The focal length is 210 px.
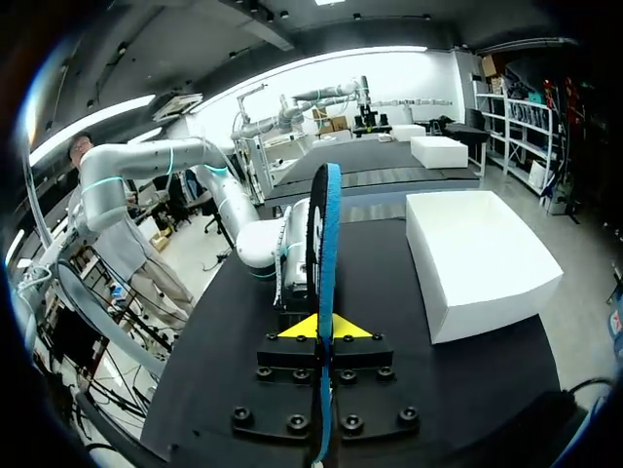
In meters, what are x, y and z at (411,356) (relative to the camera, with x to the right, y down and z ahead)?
(0.164, 0.225, 0.325)

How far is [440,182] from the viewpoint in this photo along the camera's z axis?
952 millimetres

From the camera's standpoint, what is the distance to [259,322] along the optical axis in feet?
1.539

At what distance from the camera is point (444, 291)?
0.900 ft

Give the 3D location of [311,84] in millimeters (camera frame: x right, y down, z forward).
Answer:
(-302, -3283, 3408)

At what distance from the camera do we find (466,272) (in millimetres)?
287

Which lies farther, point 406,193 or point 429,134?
point 429,134

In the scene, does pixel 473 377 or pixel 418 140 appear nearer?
pixel 473 377

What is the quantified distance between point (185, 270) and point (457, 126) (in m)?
4.806

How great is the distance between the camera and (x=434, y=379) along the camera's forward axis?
0.888 ft

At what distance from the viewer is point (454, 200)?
0.474m

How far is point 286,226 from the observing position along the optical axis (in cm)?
40.2

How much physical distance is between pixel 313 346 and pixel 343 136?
4283 mm

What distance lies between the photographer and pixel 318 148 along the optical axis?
220.4cm

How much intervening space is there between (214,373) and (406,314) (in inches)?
18.46

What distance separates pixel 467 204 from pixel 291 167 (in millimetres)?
2237

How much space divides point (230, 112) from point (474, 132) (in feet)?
16.745

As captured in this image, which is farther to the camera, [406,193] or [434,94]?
[434,94]

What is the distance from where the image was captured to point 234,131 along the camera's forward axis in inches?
59.78

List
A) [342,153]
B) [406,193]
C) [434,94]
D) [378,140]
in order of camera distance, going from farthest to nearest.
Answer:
1. [434,94]
2. [378,140]
3. [342,153]
4. [406,193]

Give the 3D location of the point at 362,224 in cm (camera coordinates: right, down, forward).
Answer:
(13.1, -5.5, 72.8)

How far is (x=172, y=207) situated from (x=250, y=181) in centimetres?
290.5

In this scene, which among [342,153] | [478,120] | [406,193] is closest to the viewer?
[406,193]
